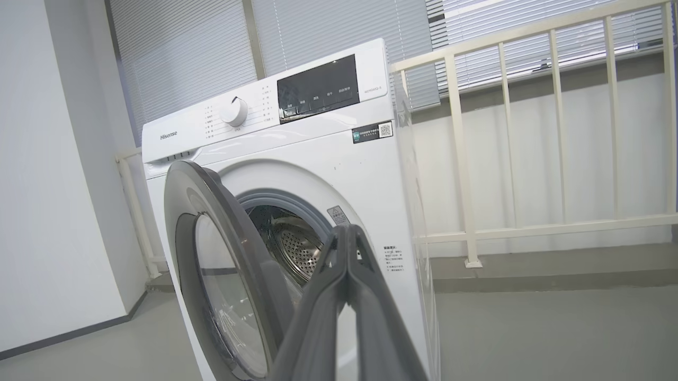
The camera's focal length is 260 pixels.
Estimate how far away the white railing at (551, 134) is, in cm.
103.5
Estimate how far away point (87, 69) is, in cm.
156.6
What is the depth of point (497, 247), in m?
1.229
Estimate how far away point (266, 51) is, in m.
1.407
